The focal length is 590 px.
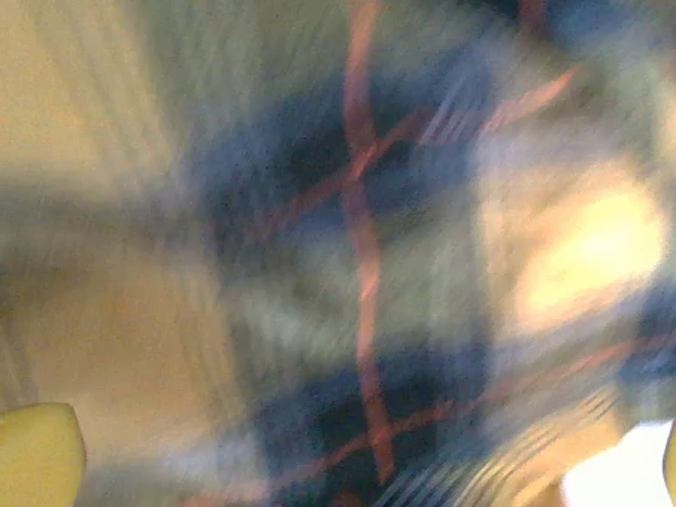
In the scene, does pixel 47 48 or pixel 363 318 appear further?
pixel 363 318

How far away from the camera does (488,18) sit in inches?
6.14

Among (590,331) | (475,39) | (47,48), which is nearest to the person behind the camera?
(47,48)

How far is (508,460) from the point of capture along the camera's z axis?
0.661 feet

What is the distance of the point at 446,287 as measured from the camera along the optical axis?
0.568 feet

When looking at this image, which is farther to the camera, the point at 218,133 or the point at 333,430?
the point at 333,430

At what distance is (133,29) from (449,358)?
12.6cm

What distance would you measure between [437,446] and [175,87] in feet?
0.436

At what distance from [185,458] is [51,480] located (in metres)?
0.065

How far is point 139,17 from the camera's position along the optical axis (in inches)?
4.91

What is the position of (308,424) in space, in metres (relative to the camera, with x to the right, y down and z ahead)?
(-0.008, 0.049, 0.171)

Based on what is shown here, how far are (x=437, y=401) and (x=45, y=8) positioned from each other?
147 mm

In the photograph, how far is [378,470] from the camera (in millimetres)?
184

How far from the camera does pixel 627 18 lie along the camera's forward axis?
174 millimetres

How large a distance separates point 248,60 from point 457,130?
60mm

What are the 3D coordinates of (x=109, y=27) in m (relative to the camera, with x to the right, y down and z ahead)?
(-0.048, -0.047, 0.122)

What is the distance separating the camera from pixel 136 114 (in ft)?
0.426

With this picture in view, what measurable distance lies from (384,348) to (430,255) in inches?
1.18

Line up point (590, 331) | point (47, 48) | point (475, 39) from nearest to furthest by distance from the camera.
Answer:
point (47, 48) < point (475, 39) < point (590, 331)

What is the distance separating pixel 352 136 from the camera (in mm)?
150

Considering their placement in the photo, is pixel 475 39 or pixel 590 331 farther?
pixel 590 331

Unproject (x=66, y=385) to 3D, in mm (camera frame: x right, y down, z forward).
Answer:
(-63, 30, 141)

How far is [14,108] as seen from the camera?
4.77 inches
